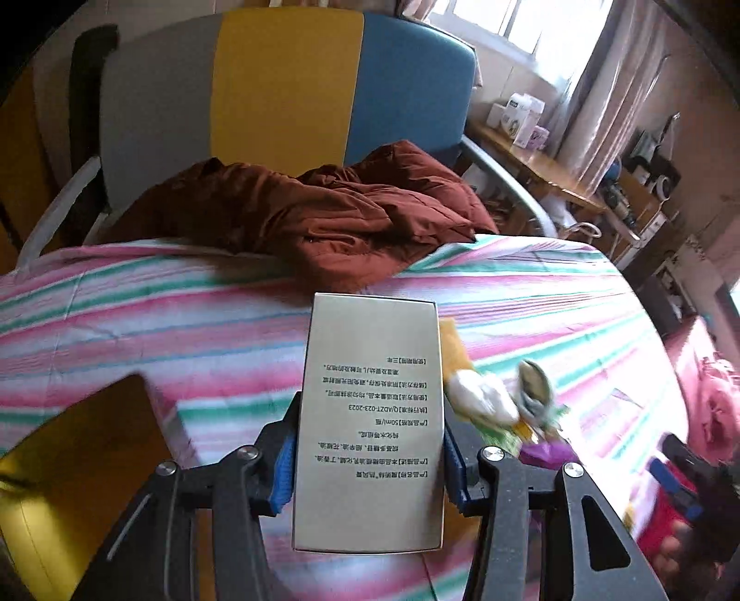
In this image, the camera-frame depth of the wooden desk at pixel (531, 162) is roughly 78.6 cm.
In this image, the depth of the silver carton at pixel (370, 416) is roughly 9.1 cm.
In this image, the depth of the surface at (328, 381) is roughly 9.5 cm.
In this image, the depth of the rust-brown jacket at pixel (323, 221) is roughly 25.8 cm.
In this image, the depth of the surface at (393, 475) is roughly 8.3 cm.
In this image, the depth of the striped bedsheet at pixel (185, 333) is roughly 22.3 cm.
